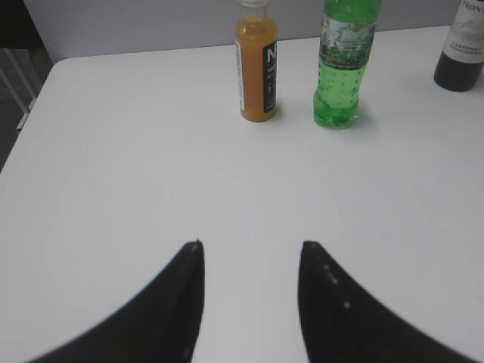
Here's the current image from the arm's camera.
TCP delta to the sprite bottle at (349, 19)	right by 101 millimeters, up by 84 millimeters and forward by 304 millimeters
